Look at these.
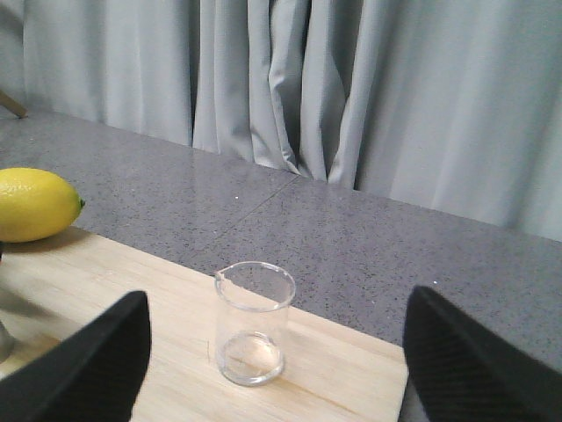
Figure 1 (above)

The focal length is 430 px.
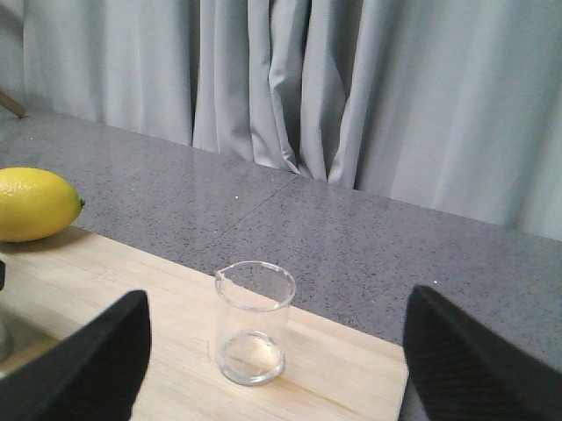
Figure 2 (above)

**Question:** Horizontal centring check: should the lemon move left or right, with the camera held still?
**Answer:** Right.

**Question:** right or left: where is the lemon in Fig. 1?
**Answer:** Left.

